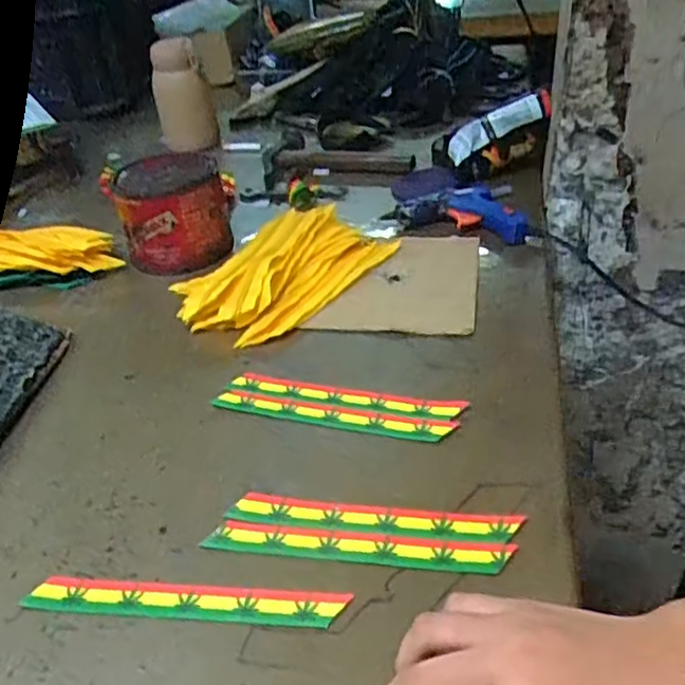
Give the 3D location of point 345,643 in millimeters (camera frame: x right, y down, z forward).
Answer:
(1, 153, 343)

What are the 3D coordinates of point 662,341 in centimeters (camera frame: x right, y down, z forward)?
(31.7, -0.1, 67.0)

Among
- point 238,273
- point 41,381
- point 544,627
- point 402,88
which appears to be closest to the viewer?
point 544,627

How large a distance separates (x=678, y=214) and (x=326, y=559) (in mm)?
435

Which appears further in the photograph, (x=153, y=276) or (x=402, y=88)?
(x=402, y=88)

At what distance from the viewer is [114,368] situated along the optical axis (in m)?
0.56

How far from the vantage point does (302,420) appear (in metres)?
0.48

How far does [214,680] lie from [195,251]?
42.0 cm

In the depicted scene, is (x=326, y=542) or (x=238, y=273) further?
(x=238, y=273)

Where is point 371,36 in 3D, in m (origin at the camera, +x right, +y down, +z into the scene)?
(0.043, -0.450, 0.994)

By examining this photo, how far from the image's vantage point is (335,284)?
605 mm

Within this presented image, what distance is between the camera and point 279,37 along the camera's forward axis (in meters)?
1.17

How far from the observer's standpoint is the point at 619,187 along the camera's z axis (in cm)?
59.5

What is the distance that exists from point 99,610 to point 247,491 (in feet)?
0.35

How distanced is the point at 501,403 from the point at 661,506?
0.46 m

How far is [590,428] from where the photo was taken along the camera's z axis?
75.6 cm

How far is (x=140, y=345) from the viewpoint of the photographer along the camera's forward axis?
585 mm

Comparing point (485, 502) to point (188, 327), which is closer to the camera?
point (485, 502)

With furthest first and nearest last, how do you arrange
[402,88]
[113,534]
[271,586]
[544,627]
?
[402,88]
[113,534]
[271,586]
[544,627]

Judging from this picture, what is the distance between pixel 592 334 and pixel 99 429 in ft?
1.58

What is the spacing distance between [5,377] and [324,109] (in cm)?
69.1

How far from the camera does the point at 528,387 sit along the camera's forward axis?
484 millimetres

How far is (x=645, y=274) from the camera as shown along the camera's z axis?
631mm
